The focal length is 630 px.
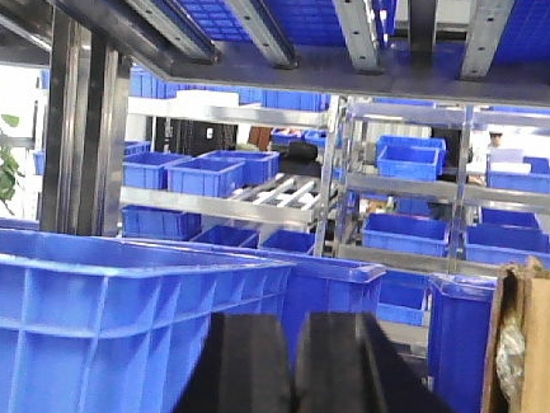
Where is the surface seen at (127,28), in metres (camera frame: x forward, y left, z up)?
(0.946, 0.220, 0.268)

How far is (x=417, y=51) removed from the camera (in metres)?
1.034

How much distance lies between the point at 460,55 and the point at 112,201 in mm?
630

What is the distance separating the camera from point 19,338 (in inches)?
11.03

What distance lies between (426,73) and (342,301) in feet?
1.669

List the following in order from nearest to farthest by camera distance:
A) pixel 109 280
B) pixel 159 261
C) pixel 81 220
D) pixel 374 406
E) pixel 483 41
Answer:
1. pixel 374 406
2. pixel 109 280
3. pixel 159 261
4. pixel 483 41
5. pixel 81 220

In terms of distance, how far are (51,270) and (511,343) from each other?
246 mm

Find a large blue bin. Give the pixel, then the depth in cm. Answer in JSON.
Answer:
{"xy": [51, 362], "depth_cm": 28.5}

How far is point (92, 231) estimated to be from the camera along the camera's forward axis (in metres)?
1.036

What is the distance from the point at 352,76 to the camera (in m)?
1.049

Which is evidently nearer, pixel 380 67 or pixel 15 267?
pixel 15 267

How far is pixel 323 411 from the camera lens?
0.308 feet

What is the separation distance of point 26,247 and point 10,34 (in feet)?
1.969

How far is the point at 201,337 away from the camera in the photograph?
411 millimetres

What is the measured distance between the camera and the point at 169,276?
334 mm

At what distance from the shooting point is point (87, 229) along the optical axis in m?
1.038

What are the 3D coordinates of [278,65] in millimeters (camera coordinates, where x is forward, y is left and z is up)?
(1056, -8, 240)

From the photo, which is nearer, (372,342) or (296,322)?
(372,342)
